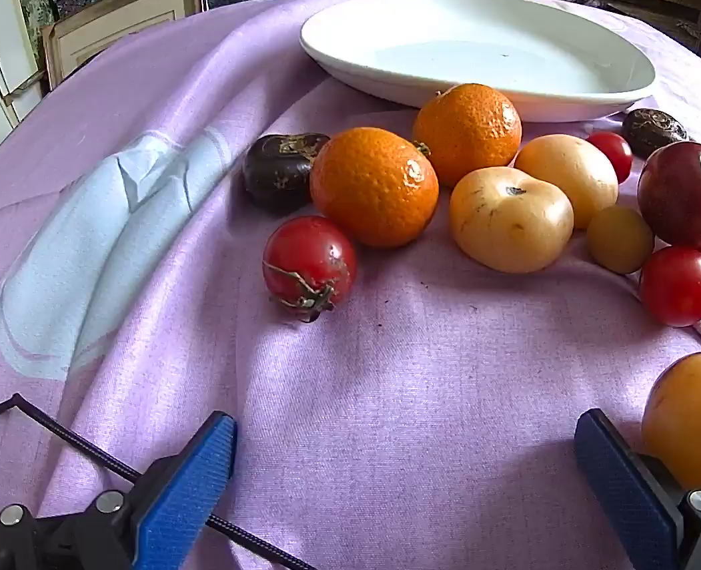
**Question:** What's the distance to the spot at (269, 452) from the camera position?
1. 10.9 cm 2. 2.9 cm 3. 5.7 cm
**Answer:** 1

**Question:** Would you say the spot at (371, 151) is behind the spot at (197, 1), depth-wise, from the camera's view?
1. No 2. Yes
**Answer:** 1

**Question:** Would you say the spot at (514, 362) sits under 6 cm away from the camera?
1. Yes 2. No
**Answer:** 2

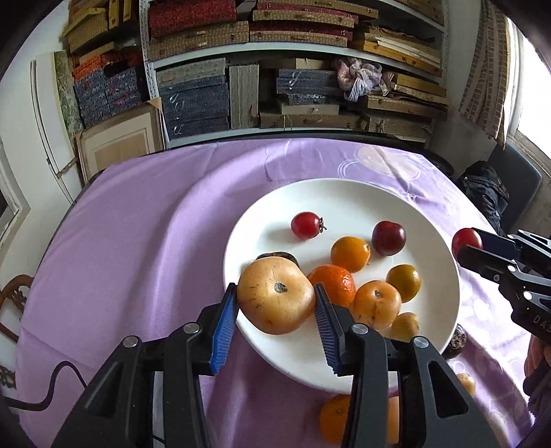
**Question:** What's the distance to the spot at (127, 110) from the camera position?
1. 139.0 cm 2. 47.5 cm 3. 81.2 cm 4. 237.8 cm
**Answer:** 3

**Question:** Would you say the spot at (241, 105) is behind the spot at (196, 363), depth-wise, from the camera's view?
1. No 2. Yes
**Answer:** 2

**Question:** Would you say the spot at (235, 74) sits under 50 cm away from the camera?
1. No 2. Yes
**Answer:** 1

